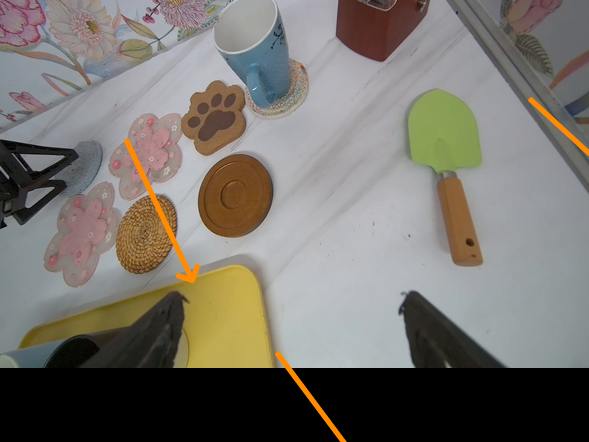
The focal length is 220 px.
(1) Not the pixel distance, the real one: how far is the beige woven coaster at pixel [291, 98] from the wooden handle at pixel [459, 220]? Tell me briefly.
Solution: It comes to 24.9 cm.
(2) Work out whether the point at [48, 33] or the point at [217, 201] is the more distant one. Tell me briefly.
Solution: the point at [48, 33]
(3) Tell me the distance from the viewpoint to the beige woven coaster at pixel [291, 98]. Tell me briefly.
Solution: Its depth is about 33.0 cm.
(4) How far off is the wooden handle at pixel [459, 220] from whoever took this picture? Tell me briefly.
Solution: It's 21.4 cm away.
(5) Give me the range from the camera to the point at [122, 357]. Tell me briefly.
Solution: Roughly 6.4 cm from the viewpoint.
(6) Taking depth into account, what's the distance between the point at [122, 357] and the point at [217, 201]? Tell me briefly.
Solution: It comes to 25.5 cm.
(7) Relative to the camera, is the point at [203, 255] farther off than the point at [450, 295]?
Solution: Yep
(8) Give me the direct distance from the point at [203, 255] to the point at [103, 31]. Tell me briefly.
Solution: About 48.2 cm apart.
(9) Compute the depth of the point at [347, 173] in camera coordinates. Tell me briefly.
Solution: Roughly 28.4 cm.
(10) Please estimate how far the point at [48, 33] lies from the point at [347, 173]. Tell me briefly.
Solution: 62.2 cm
